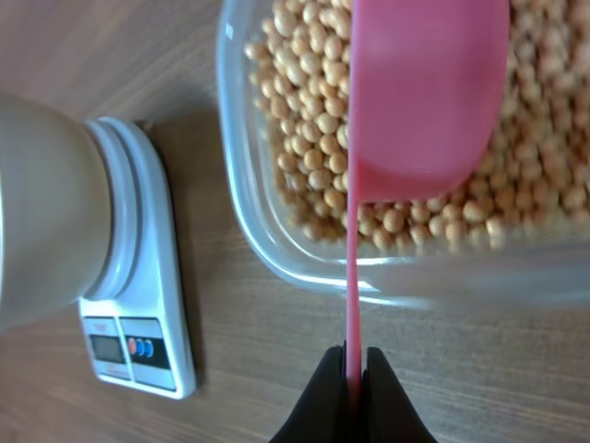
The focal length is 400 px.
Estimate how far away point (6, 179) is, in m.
0.210
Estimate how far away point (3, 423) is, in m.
0.647
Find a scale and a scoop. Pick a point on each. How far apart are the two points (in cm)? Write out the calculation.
Scale: at (132, 314), depth: about 30.1 cm
Scoop: at (429, 43), depth: about 8.8 cm
Gap in the image plane: about 21.7 cm
Depth gap = 30.1 - 8.8 = 21.3 cm
Total distance = sqrt(gap in the image plane^2 + depth gap^2) = sqrt(21.7^2 + 21.3^2) = 30.4 cm
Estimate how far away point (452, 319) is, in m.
0.169
